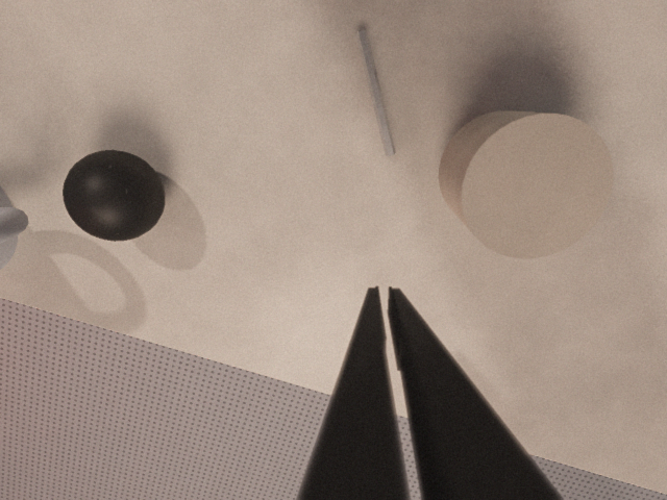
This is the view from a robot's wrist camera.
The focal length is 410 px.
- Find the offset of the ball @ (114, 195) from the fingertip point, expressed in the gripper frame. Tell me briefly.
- Roughly 10 centimeters to the left, 2 centimeters up and 5 centimeters forward.
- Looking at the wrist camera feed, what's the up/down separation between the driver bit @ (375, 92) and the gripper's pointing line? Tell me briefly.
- The driver bit @ (375, 92) is 6 centimeters up.
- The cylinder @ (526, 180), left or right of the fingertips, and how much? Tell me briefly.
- For the cylinder @ (526, 180): 5 centimeters to the right.
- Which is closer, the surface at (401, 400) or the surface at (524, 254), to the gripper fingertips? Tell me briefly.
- It's the surface at (524, 254) that's closer.
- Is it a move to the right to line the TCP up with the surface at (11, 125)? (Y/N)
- N.
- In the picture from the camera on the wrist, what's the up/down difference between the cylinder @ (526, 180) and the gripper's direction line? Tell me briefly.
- 3 centimeters up.
